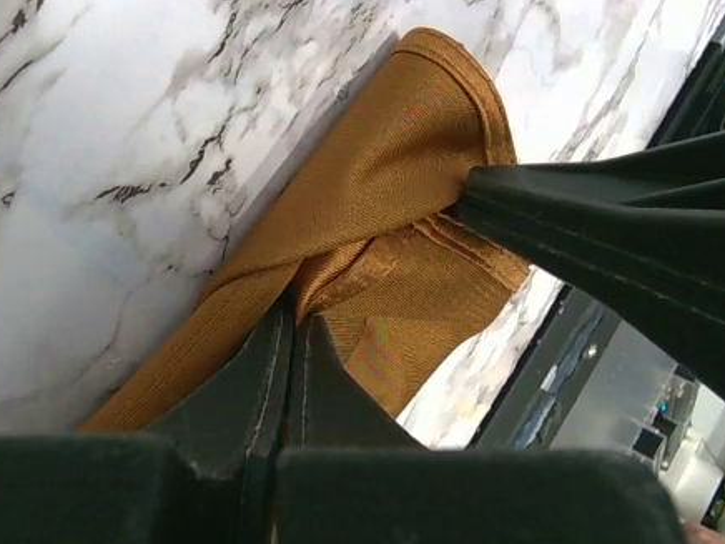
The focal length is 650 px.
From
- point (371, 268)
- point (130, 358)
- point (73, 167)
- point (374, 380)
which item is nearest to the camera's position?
point (73, 167)

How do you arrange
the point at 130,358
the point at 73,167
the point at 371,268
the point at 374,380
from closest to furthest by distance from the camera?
1. the point at 73,167
2. the point at 130,358
3. the point at 371,268
4. the point at 374,380

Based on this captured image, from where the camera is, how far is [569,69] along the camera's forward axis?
238mm

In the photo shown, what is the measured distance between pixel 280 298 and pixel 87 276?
4.1cm

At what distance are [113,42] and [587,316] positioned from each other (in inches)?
14.13

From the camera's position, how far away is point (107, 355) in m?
0.12

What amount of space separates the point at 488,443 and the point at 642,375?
0.37m

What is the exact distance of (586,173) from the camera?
14.2cm

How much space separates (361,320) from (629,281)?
68 mm

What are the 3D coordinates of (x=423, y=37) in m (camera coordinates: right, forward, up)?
(0.014, 0.150, 0.055)

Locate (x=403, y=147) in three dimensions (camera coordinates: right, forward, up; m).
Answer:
(0.009, 0.141, 0.027)

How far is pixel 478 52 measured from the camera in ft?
0.60

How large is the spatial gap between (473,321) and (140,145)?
0.11m

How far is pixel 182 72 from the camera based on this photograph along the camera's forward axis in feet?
0.36

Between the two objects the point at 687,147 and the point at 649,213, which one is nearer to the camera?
the point at 649,213

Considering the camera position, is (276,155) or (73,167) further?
(276,155)

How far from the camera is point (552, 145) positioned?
0.25 meters

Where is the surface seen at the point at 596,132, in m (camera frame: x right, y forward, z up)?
(0.102, 0.287, 0.061)

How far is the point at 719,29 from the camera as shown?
389 mm

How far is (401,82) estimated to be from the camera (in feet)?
0.47

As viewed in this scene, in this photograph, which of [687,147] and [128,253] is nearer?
[128,253]

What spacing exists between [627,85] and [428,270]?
0.19m

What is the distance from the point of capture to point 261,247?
0.13m
